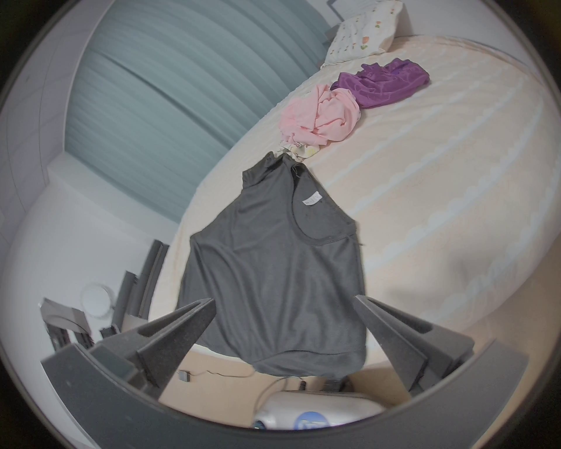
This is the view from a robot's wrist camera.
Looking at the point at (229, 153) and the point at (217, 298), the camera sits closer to the point at (217, 298).
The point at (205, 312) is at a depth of 7.6 cm.
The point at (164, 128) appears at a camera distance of 124.7 cm.
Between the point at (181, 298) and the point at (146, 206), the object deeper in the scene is the point at (146, 206).
